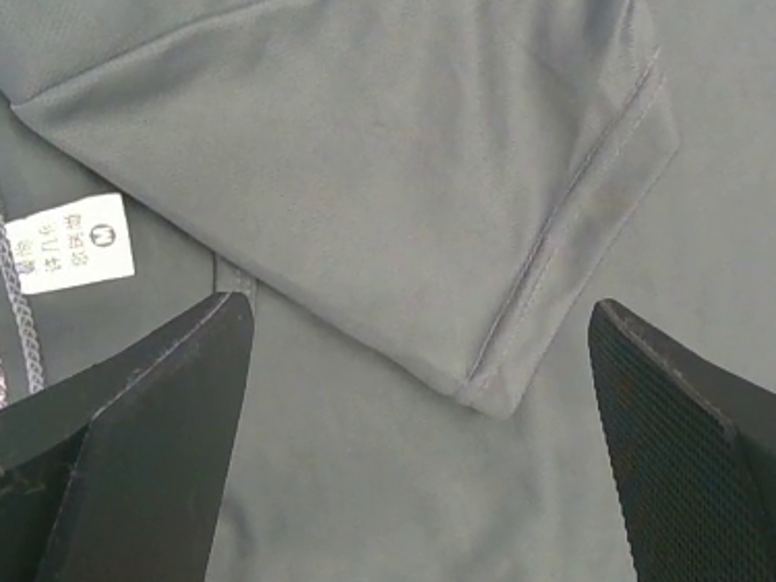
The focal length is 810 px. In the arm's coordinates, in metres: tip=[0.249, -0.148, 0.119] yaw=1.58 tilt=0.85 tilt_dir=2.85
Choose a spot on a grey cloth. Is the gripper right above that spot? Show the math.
Grey cloth: pixel (481, 30)
Where the gripper would land: (306, 251)
Error right in the image ≈ 0.056 m
Error up in the image ≈ 0.068 m
Image right, in the arm's axes = (cos(yaw), sin(yaw)) = (cos(1.58), sin(1.58)) = (-0.009, 1.000)
Image up, in the arm's axes = (-sin(yaw), cos(yaw)) = (-1.000, -0.009)
Move = error right × image right + error up × image up = 0.056 × (-0.009, 1.000) + 0.068 × (-1.000, -0.009) = (-0.069, 0.055) m
New position = tip + move = (0.249, -0.148) + (-0.069, 0.055) = (0.180, -0.093) m
Length of the move = √((-0.069)² + 0.055²) = 0.088 m
Lined up (within 0.02 m)? 0.088 ≥ 0.02, so no
